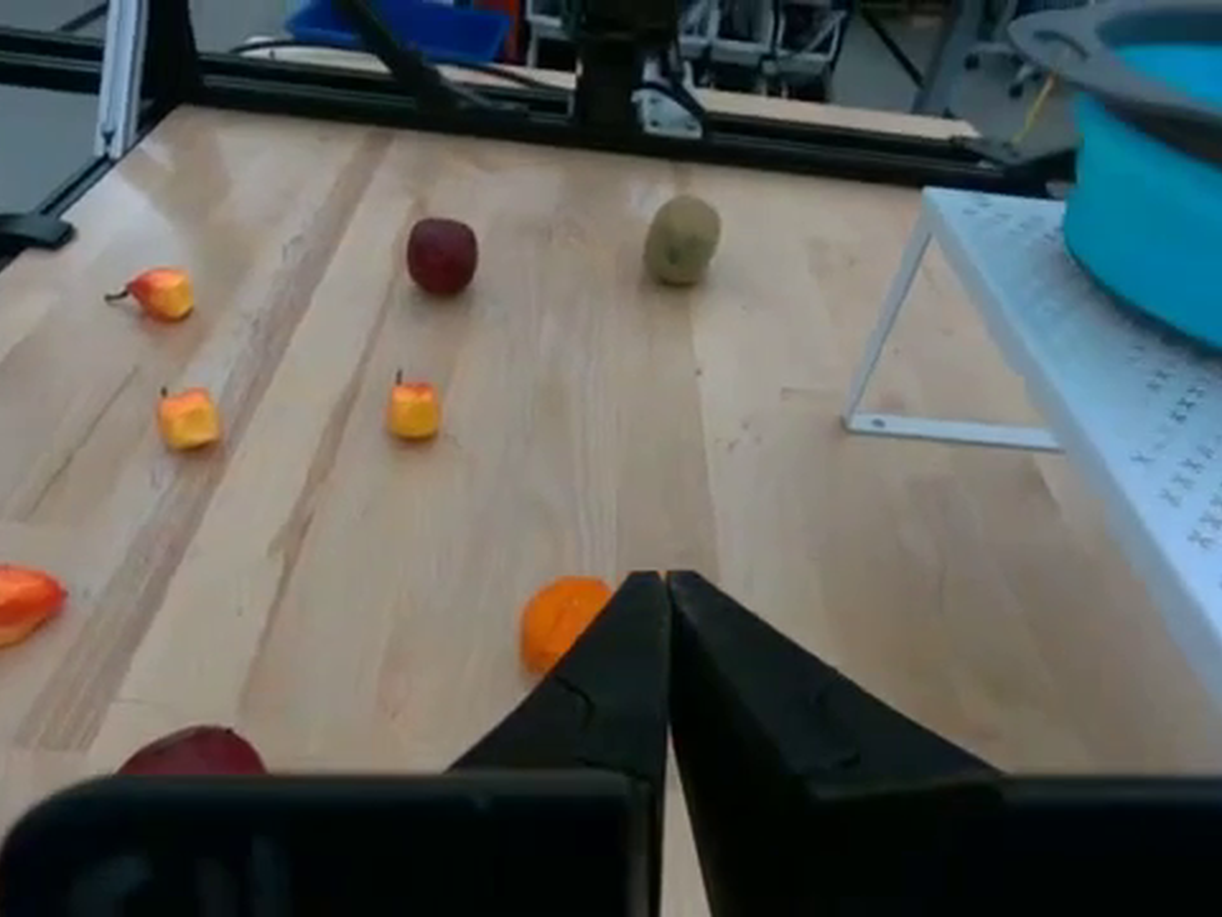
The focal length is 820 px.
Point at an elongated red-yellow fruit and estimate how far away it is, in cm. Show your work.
Position in the image: (6, 597)
Edge pixels: (1, 565), (16, 642)
Apparent size = √((16 − 1)² + (642 − 565)²) = 78 px
Physical size ≈ 3.0 cm
Distance from the camera = focal length × physical size / apparent size = 820 × 3.0 / 78 = 31.5 cm
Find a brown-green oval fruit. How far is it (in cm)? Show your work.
Position in the image: (686, 230)
Edge pixels: (661, 281), (702, 199)
Apparent size = √((702 − 661)² + (281 − 199)²) = 92 px
Physical size ≈ 5.9 cm
Distance from the camera = focal length × physical size / apparent size = 820 × 5.9 / 92 = 52.6 cm
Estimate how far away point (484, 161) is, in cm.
67.1
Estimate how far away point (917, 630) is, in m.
0.36
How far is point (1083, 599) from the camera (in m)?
0.39
